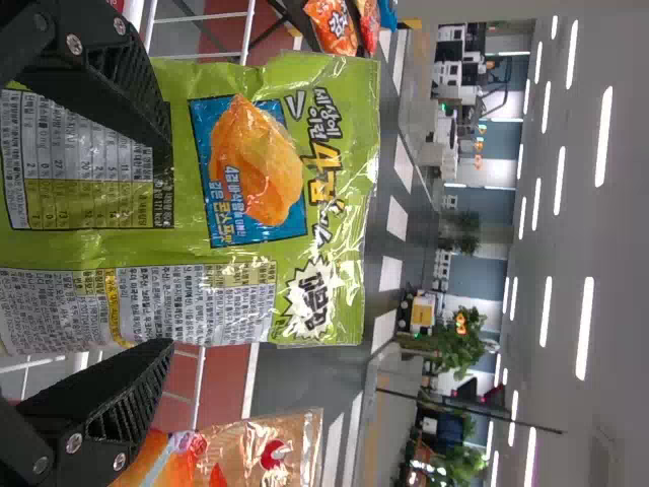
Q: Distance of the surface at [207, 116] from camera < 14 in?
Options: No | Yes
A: Yes
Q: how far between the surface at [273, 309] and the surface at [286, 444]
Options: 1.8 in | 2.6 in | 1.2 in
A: 2.6 in
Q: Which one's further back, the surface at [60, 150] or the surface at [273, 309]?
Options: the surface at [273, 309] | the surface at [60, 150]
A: the surface at [273, 309]
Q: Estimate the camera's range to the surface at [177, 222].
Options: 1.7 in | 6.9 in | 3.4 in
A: 6.9 in
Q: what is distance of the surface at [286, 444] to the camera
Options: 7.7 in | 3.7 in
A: 7.7 in
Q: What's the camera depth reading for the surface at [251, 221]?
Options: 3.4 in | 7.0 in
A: 7.0 in
